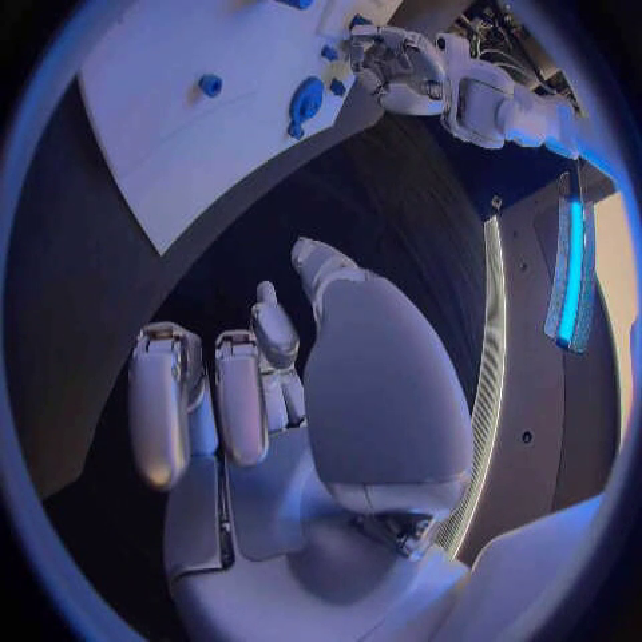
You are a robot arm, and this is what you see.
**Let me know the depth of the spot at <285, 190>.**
13.9 in

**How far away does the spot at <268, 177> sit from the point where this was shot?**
11.6 in

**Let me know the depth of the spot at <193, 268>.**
9.9 in

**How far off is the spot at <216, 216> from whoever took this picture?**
9.2 in

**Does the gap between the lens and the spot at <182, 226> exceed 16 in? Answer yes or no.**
No

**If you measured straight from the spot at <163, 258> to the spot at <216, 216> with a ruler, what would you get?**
3.8 in

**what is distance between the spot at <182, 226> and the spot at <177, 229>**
0.3 in

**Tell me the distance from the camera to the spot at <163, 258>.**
7.0 in

